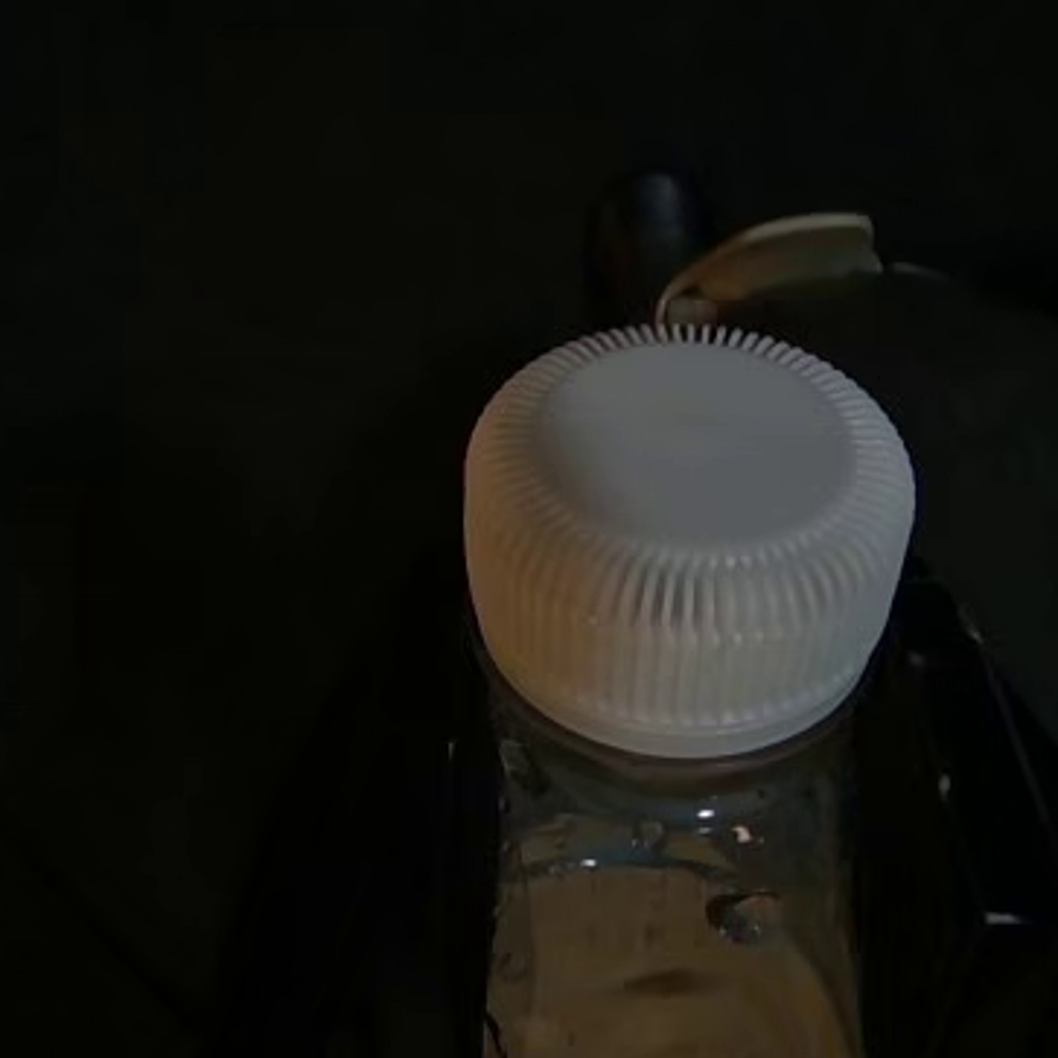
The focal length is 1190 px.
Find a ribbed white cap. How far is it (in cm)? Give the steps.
Location: (689, 496)
Edge pixels: (467, 542), (907, 542)
Size in the image = 907 − 467 = 440 px
Physical size ≈ 2.8 cm
Depth = focal length × physical size / size in the image = 1190 × 2.8 / 440 = 7.6 cm
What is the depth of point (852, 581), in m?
0.072
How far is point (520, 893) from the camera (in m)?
0.078
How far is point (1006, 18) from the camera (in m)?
0.580
